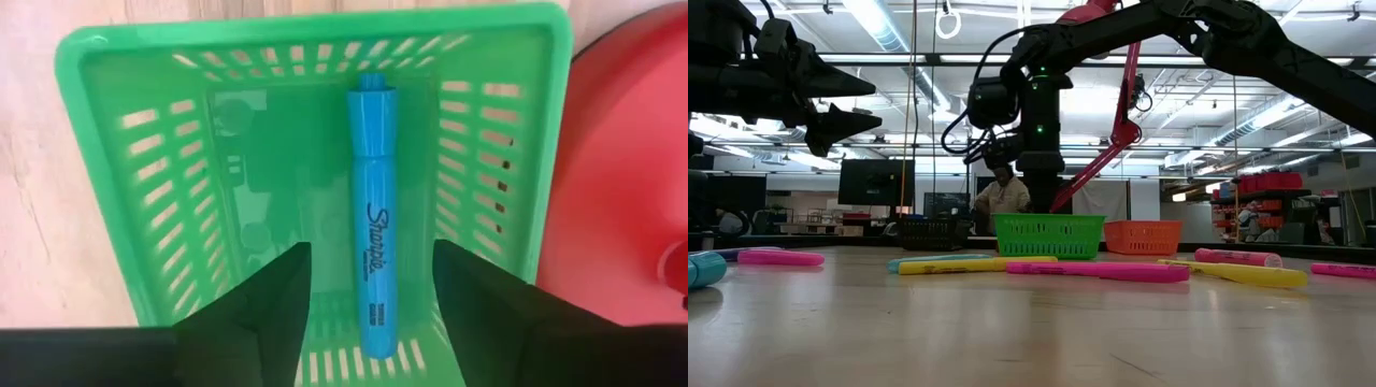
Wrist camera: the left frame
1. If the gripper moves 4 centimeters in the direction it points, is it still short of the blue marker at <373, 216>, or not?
No
